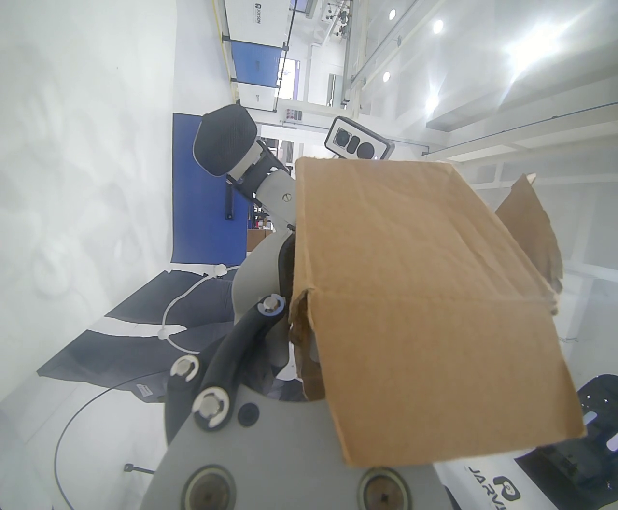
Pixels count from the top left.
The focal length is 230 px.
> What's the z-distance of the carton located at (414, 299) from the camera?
7.3 cm
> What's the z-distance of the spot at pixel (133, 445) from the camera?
155.1 cm
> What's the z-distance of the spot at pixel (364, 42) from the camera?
518.9 cm
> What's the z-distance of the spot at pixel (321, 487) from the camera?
4.8 cm
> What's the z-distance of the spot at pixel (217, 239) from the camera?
65.8 cm
